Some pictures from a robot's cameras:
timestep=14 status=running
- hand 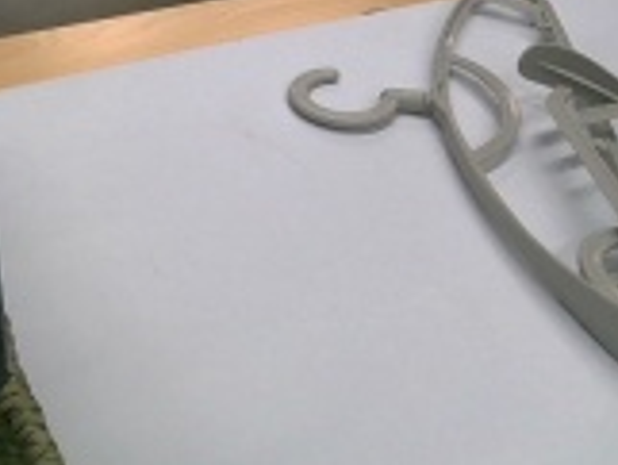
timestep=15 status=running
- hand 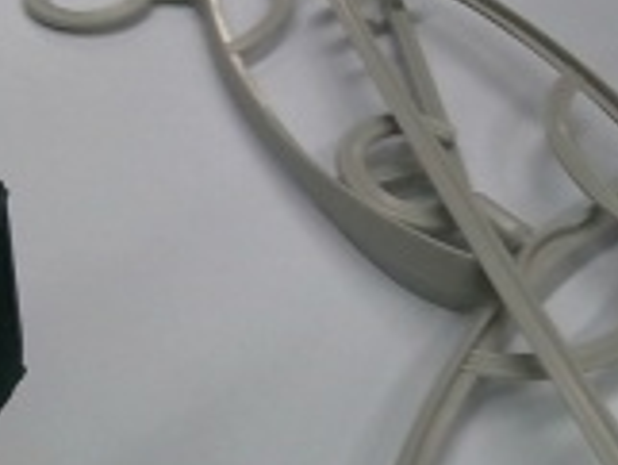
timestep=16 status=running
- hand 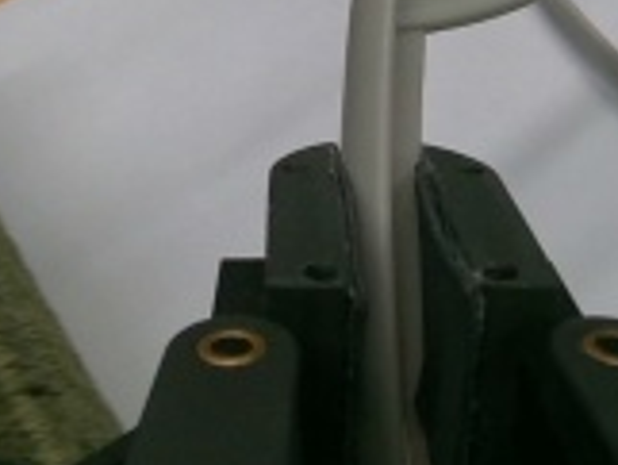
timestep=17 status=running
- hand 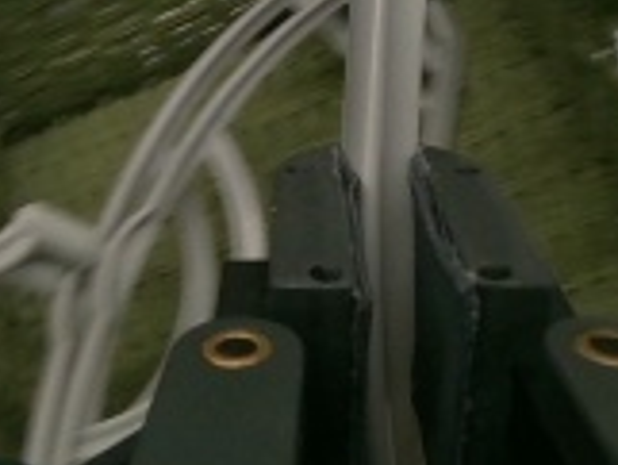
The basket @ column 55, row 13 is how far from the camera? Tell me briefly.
36.5 cm from the camera.
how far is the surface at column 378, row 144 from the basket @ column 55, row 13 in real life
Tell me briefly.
Roughly 30.2 cm.
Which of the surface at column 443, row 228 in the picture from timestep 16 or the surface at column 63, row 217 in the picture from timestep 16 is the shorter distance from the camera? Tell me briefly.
The surface at column 443, row 228 in the picture from timestep 16 is nearer the lens.
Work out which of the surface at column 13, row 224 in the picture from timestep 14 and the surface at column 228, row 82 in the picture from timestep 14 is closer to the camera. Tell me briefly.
I'd say the surface at column 13, row 224 in the picture from timestep 14.
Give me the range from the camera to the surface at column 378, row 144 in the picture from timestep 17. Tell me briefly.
10.2 cm, roughly.
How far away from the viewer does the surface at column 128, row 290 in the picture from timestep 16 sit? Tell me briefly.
32.1 cm or so.
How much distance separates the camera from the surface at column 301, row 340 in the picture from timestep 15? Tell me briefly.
Estimated at 28.3 cm.
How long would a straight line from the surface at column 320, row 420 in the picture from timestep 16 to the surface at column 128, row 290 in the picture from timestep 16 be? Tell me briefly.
About 25.1 cm apart.
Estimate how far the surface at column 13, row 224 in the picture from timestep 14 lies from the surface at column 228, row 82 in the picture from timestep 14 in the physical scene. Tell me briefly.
Somewhere around 16.5 cm.
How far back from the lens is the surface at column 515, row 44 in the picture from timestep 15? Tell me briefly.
Roughly 41.7 cm from the viewpoint.
